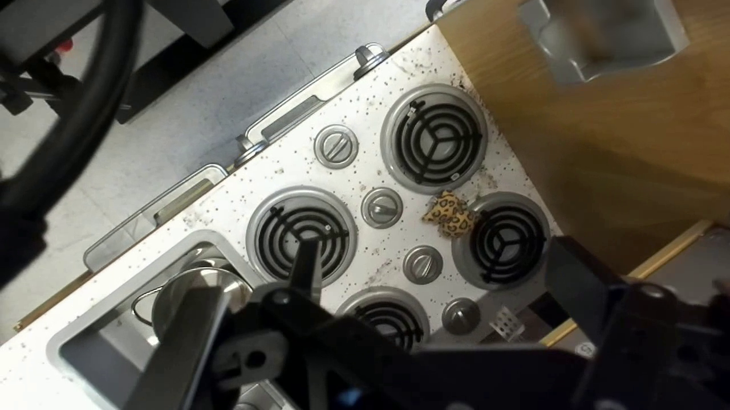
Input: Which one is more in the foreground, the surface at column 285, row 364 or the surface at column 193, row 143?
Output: The surface at column 285, row 364.
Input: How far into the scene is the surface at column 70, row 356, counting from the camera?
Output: About 50.7 cm.
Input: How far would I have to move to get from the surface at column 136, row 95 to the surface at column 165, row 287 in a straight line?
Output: About 59.9 cm.
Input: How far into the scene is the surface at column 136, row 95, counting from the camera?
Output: About 92.6 cm.
